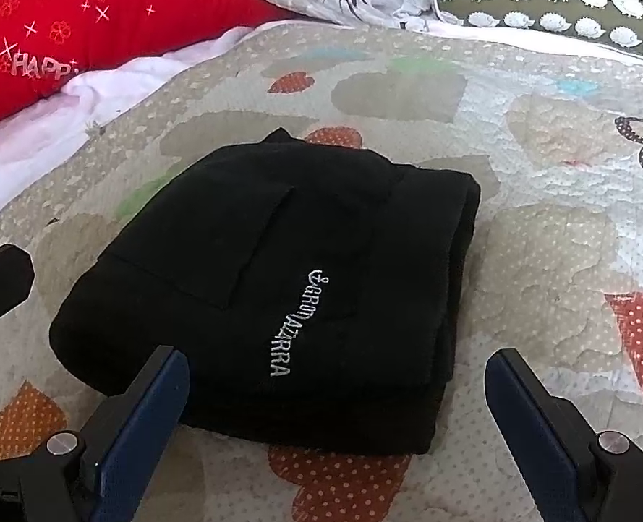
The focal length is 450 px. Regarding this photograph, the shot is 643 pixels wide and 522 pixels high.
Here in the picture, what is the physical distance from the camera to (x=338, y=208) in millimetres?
227

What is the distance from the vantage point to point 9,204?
1.263ft

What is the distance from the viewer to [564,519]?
2.59 inches

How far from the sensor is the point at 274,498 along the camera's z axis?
169 millimetres

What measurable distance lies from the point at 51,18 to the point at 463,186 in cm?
71.3

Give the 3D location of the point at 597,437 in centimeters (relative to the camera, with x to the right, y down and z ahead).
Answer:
(5.6, 3.7, 7.3)

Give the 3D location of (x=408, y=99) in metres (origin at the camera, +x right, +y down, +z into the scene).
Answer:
(0.081, -0.150, 0.390)

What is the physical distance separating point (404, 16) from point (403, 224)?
0.527m

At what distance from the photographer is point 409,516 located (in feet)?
0.507

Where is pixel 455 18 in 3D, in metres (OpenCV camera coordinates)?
(0.188, -0.341, 0.542)

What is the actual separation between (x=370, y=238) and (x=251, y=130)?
237mm

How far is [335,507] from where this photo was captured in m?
0.163

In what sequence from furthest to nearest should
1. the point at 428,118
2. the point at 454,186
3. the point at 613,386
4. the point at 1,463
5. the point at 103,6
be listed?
the point at 103,6 > the point at 428,118 > the point at 454,186 > the point at 613,386 > the point at 1,463

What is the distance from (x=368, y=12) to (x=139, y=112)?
13.90 inches

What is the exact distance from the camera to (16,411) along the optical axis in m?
0.210

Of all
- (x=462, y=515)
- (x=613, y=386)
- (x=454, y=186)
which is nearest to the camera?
(x=462, y=515)

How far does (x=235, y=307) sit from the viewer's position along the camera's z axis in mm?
195

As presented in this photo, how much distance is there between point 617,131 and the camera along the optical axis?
308 millimetres

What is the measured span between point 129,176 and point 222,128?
0.102 m

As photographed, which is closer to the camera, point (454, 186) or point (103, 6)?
point (454, 186)

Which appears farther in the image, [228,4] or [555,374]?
[228,4]

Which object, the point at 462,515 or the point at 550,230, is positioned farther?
the point at 550,230

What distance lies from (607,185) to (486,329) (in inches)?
6.25
